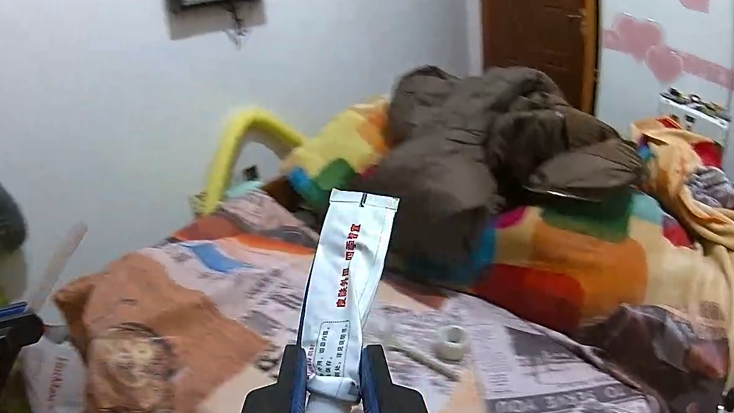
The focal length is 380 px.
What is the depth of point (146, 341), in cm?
48.1
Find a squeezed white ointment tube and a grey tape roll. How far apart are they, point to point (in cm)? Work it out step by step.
Squeezed white ointment tube: pixel (346, 269), depth ≈ 14.9 cm
Grey tape roll: pixel (450, 345), depth ≈ 41.1 cm
Difference in the image plane ≈ 16.0 cm
Depth difference = 41.1 - 14.9 = 26.2 cm
Total distance = √(difference in the image plane² + depth difference²) = √(16.0² + 26.2²) = 30.7 cm
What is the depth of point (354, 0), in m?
1.539
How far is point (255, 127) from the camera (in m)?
1.443
